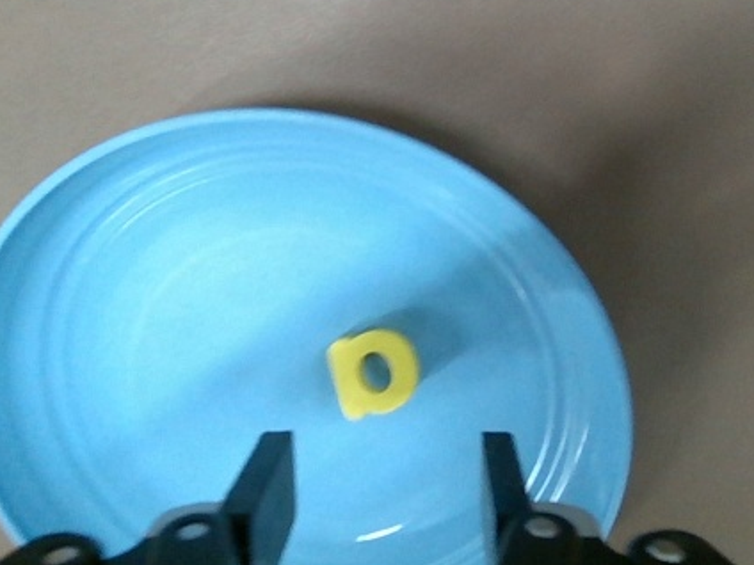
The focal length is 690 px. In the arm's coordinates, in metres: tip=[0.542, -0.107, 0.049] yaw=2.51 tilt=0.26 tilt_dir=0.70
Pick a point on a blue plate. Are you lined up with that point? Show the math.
Blue plate: pixel (121, 308)
Where the gripper would land: (401, 376)
Error right in the image ~ -0.085 m
Error up in the image ~ 0.017 m
Image right, in the arm's axes = (cos(yaw), sin(yaw)) = (cos(2.51), sin(2.51)) = (-0.807, 0.590)
Image up, in the arm's axes = (-sin(yaw), cos(yaw)) = (-0.590, -0.807)
Move = error right * image right + error up * image up = -0.085 * (-0.807, 0.590) + 0.017 * (-0.590, -0.807) = (0.059, -0.064) m
Target = tip + move = (0.542, -0.107) + (0.059, -0.064) = (0.601, -0.171) m
Distance to move = sqrt(0.059**2 + (-0.064)**2) = 0.087 m
Lined up (within 0.02 m)? 0.087 >= 0.02, so no
